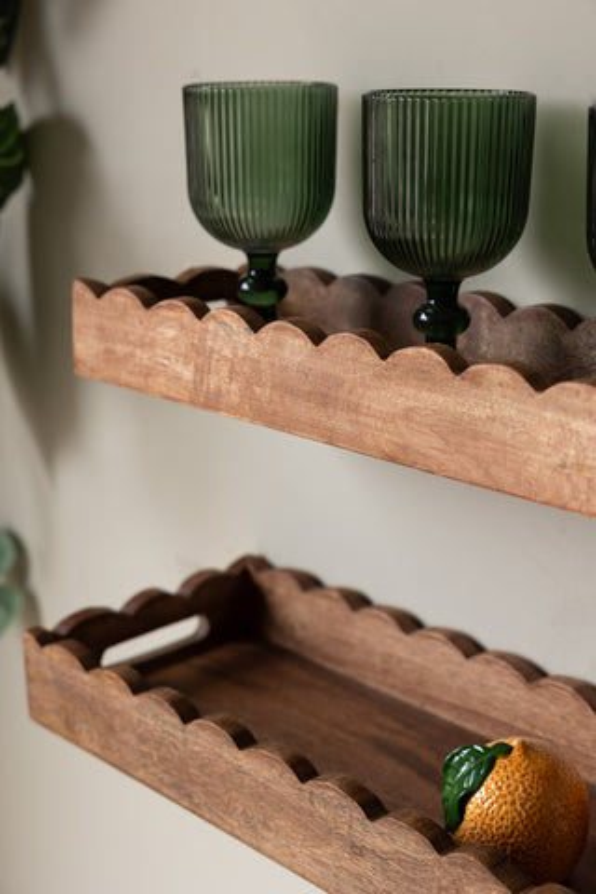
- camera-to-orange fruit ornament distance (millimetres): 811
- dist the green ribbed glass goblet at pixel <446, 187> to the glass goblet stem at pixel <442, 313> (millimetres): 79
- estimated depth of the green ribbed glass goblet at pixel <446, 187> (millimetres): 824
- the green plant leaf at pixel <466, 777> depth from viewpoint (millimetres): 828
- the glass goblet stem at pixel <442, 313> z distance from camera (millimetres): 881
